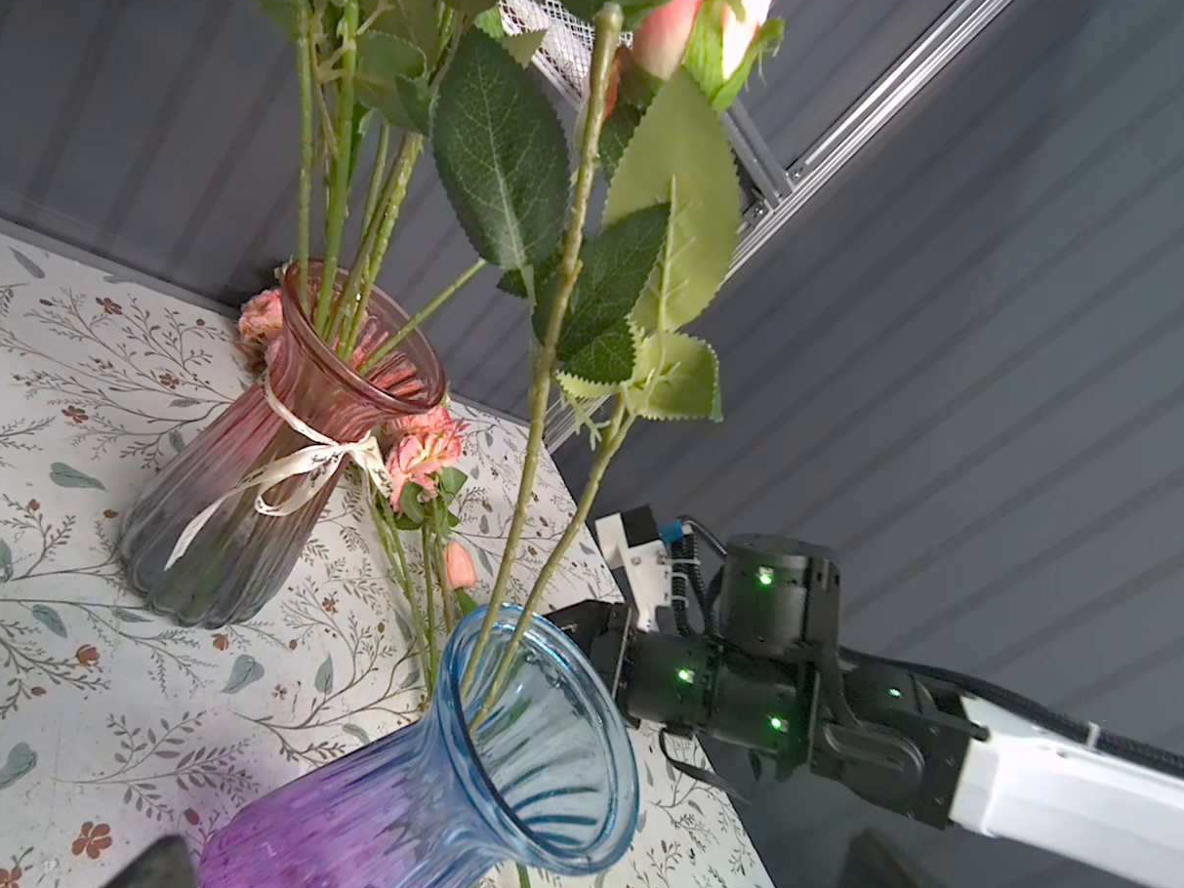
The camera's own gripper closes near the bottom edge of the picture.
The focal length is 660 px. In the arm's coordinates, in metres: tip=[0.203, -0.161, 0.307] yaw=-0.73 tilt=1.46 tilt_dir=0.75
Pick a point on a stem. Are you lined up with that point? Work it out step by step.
Stem: at (611, 12)
Going straight down, the gripper lands: below the picture
Gap right in the picture ≈ -0.041 m
Gap up in the picture ≈ 0.177 m
Picture right, in the arm's axes = (cos(yaw), sin(yaw)) = (cos(-0.73), sin(-0.73)) = (0.745, -0.667)
Picture up, in the arm's axes = (-sin(yaw), cos(yaw)) = (0.667, 0.745)
Move = gap right · picture right + gap up · picture up = -0.041 · (0.745, -0.667) + 0.177 · (0.667, 0.745) = (0.088, 0.159) m
Goal = tip + move = (0.203, -0.161) + (0.088, 0.159) = (0.291, -0.002) m
Distance to move = √(0.088² + 0.159²) = 0.182 m
Lined up (within 0.02 m)? 0.182 ≥ 0.02, so no
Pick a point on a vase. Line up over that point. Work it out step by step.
Vase: at (351, 857)
Going straight down, the gripper lands: below the picture
Gap right in the picture ≈ 0.058 m
Gap up in the picture ≈ 0.090 m
Picture right, in the arm's axes = (cos(yaw), sin(yaw)) = (cos(-0.73), sin(-0.73)) = (0.745, -0.667)
Picture up, in the arm's axes = (-sin(yaw), cos(yaw)) = (0.667, 0.745)
Move = gap right · picture right + gap up · picture up = 0.058 · (0.745, -0.667) + 0.090 · (0.667, 0.745) = (0.103, 0.028) m
Goal = tip + move = (0.203, -0.161) + (0.103, 0.028) = (0.306, -0.133) m
Distance to move = √(0.103² + 0.028²) = 0.107 m
Lined up before the move (within 0.02 m)? 0.107 ≥ 0.02, so no
